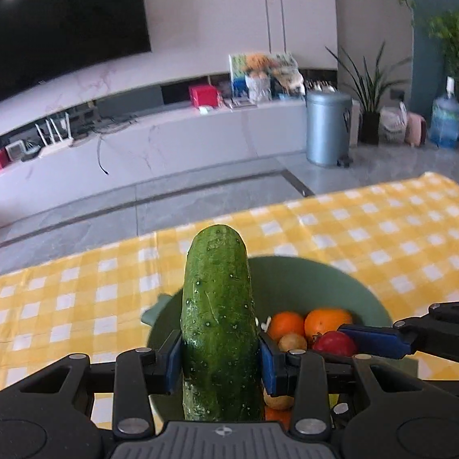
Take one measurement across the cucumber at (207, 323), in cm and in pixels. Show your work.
True size ≈ 3.4 cm
Edges: (180, 325), (255, 322)
Size in the image = √((255 − 180)² + (325 − 322)²) = 75 px
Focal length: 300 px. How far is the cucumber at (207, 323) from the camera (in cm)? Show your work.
Distance from the camera = focal length × true size / size in the image = 300 × 3.4 / 75 = 13.6 cm
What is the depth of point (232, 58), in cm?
145.4
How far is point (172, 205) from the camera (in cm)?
136.2
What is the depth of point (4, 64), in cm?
101.3
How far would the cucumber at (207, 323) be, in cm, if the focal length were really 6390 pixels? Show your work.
Distance from the camera = focal length × true size / size in the image = 6390 × 3.4 / 75 = 289.7 cm
